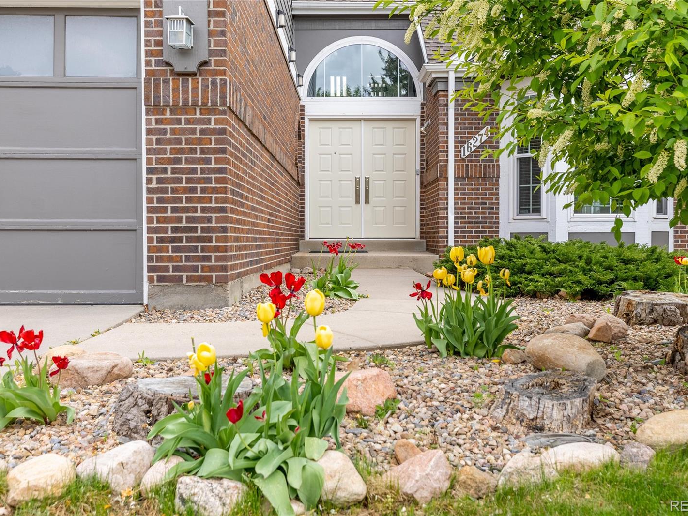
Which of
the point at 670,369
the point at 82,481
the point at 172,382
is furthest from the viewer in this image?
the point at 670,369

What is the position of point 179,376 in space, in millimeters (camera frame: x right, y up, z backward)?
(-767, -552, -2528)

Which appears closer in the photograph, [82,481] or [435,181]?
[82,481]

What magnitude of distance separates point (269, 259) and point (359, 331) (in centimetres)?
330

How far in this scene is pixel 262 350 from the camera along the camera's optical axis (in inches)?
102

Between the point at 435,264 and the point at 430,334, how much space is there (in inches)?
156

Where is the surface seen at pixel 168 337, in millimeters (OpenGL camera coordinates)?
(-1190, -540, -3673)

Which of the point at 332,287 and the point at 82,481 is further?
the point at 332,287

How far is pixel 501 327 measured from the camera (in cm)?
304

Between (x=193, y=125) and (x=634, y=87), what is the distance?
3565 mm

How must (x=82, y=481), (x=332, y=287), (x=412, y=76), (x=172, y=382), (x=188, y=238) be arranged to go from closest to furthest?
(x=82, y=481) → (x=172, y=382) → (x=188, y=238) → (x=332, y=287) → (x=412, y=76)

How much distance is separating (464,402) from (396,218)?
791 cm

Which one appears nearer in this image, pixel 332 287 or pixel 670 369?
pixel 670 369

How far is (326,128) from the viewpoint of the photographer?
1024 cm

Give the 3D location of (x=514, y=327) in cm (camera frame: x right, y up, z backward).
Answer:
(99, -41, -309)

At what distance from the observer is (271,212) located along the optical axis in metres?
7.09

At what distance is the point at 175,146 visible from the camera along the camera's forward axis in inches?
183

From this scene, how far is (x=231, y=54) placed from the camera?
4671 mm

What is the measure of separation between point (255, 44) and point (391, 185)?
485 cm

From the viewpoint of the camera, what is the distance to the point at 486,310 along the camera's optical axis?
3.05 m

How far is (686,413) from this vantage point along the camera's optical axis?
7.14ft

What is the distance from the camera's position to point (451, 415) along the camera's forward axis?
94.2 inches

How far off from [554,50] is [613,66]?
56 centimetres
